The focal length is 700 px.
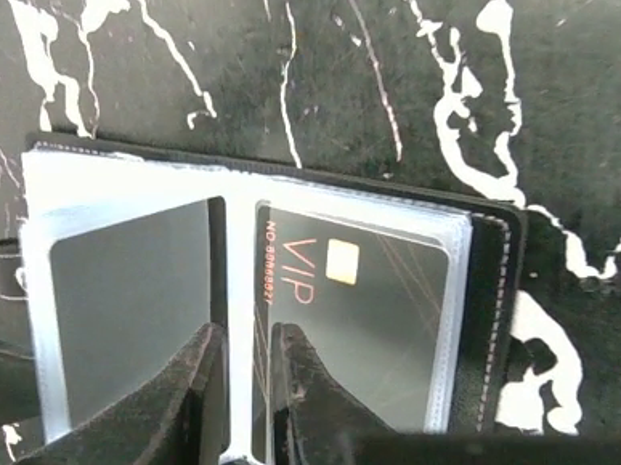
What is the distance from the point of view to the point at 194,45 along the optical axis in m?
0.191

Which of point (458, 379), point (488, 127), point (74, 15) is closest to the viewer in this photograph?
point (488, 127)

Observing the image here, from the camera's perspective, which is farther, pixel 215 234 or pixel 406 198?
pixel 215 234

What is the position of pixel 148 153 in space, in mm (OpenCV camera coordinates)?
(-49, -24, 207)

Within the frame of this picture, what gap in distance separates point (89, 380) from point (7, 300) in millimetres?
112

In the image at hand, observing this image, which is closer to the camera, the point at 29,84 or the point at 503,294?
the point at 503,294

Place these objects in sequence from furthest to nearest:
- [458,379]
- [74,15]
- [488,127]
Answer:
[74,15], [458,379], [488,127]

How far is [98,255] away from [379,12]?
89 millimetres

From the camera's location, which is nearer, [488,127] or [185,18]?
[488,127]

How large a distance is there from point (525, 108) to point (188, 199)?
91mm

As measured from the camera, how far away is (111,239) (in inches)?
6.69

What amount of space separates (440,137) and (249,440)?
117mm

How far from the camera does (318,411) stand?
95 mm

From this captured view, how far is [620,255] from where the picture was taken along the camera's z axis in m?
0.159

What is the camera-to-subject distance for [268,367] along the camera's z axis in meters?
0.209

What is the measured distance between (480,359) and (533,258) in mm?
31

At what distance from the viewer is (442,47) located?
16.3 cm

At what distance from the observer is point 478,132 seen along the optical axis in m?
0.165

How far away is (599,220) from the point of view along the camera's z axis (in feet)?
0.520

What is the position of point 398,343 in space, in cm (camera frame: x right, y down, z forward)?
(2.3, 3.0, 18.7)

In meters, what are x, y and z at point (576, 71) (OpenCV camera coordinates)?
(0.056, -0.034, 0.151)

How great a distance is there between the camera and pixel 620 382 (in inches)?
6.60

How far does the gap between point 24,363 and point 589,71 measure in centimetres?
14.4
